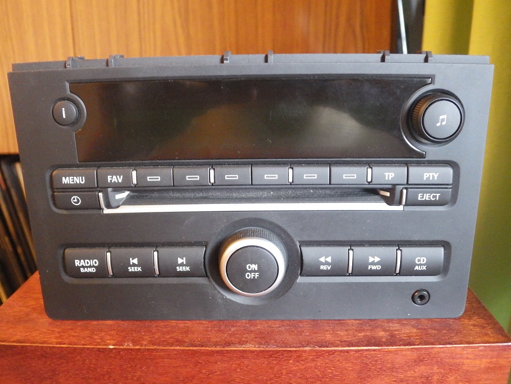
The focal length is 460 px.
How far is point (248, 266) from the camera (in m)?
0.217
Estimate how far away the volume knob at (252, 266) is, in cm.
22.4
